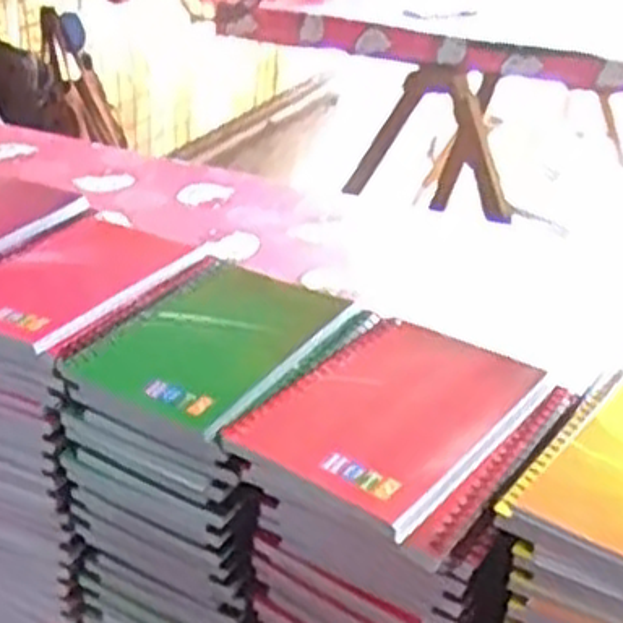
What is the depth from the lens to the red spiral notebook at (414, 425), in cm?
44.0
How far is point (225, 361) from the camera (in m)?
0.496
